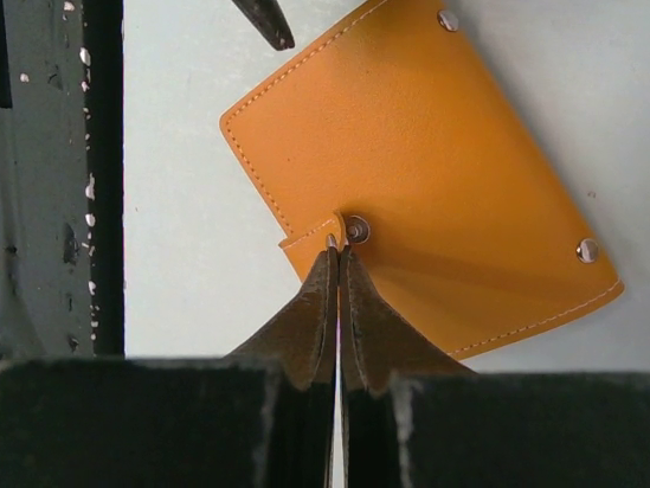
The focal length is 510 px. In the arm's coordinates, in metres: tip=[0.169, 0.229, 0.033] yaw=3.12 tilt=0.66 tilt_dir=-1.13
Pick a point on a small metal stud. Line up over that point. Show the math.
Small metal stud: at (589, 245)
Where the gripper would land: (362, 232)
Gap right in the picture: about 0.067 m
Gap up in the picture: about 0.008 m, after correcting for the viewing angle (in raw pixels, the point is below the landing spot)
Picture right, in the arm's axes = (cos(yaw), sin(yaw)) = (cos(3.12), sin(3.12)) = (-1.000, 0.022)
Picture up, in the arm's axes = (-sin(yaw), cos(yaw)) = (-0.022, -1.000)
Move = gap right * picture right + gap up * picture up = 0.067 * (-1.000, 0.022) + 0.008 * (-0.022, -1.000) = (-0.067, -0.007) m
Goal = tip + move = (0.169, 0.229) + (-0.067, -0.007) = (0.102, 0.222) m
Distance to move = sqrt((-0.067)^2 + (-0.007)^2) = 0.067 m
Lined up to begin with (within 0.02 m)? 0.067 >= 0.02, so no
